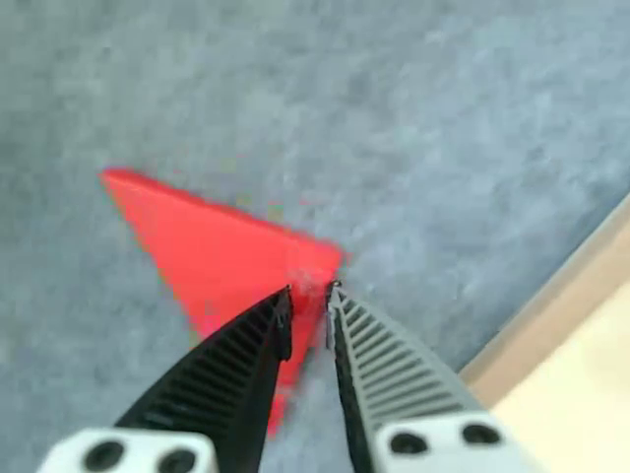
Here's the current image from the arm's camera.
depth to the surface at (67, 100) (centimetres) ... 13
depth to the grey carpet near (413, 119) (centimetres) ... 11
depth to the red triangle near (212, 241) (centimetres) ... 13
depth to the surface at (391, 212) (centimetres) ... 12
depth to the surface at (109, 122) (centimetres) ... 13
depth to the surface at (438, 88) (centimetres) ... 11
